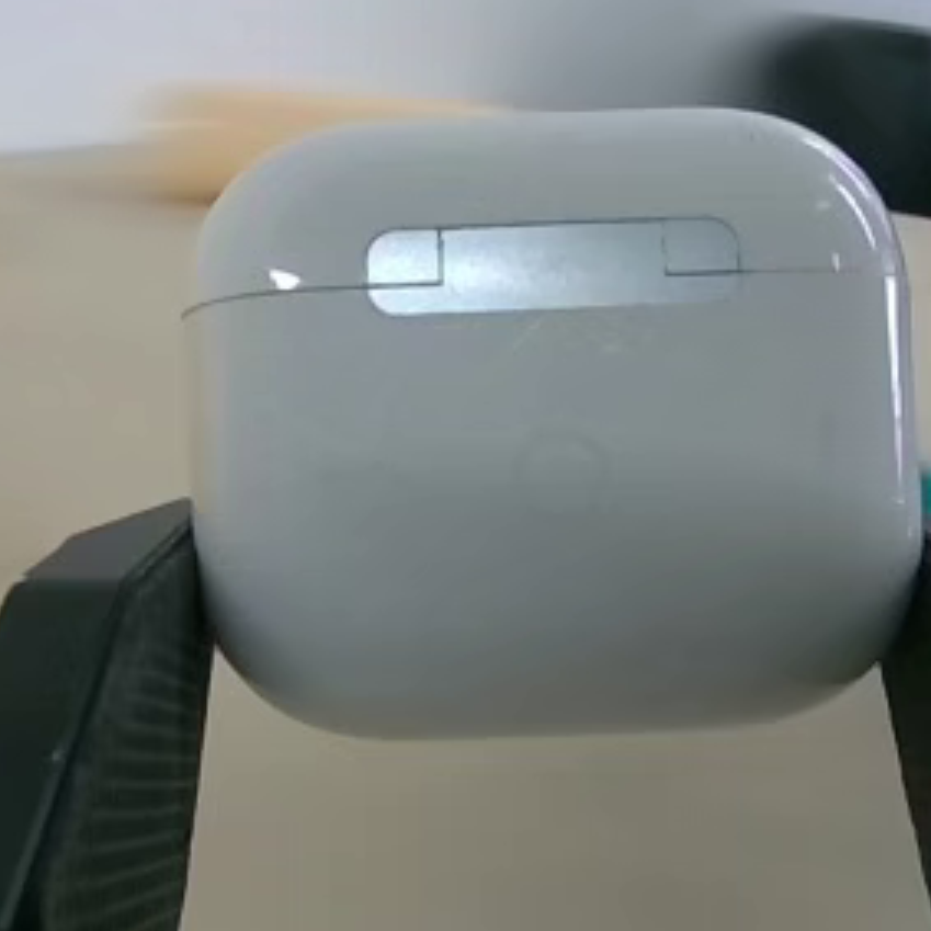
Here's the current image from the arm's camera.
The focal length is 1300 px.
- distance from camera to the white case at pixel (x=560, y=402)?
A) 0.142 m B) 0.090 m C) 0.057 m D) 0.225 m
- B) 0.090 m
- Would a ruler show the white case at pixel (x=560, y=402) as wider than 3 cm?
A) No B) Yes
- B) Yes
